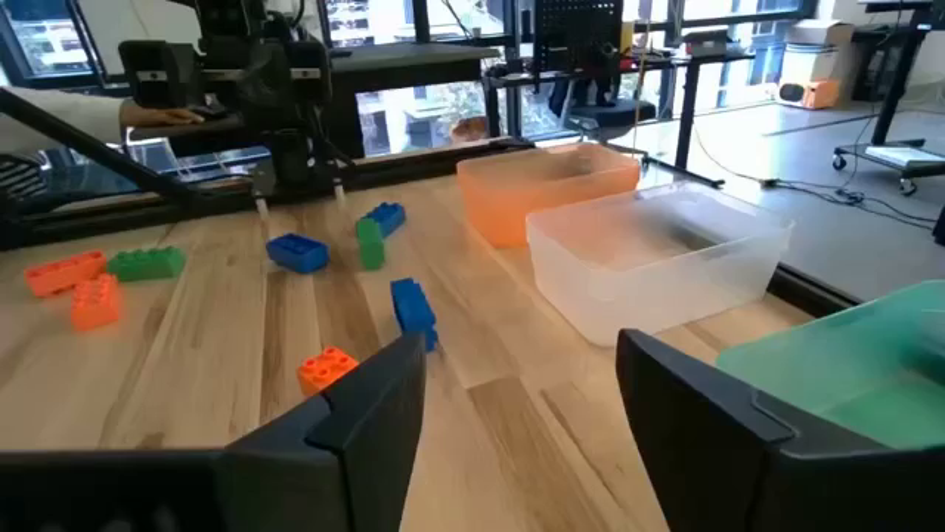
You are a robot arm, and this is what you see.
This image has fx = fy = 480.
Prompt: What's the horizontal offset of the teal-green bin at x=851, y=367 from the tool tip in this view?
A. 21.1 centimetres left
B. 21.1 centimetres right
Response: B

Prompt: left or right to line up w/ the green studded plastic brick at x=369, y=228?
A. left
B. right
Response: A

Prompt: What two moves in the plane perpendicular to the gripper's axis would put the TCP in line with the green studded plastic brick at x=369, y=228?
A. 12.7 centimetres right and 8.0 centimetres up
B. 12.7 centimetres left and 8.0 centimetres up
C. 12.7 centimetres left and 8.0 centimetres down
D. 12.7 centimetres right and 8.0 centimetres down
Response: C

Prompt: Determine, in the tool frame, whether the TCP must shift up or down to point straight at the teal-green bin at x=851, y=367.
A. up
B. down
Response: B

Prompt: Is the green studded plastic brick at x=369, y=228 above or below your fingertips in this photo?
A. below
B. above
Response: B

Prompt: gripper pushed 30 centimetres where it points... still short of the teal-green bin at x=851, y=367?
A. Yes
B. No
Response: B

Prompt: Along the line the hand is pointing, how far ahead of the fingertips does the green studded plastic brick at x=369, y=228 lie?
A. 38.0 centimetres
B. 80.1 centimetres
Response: A

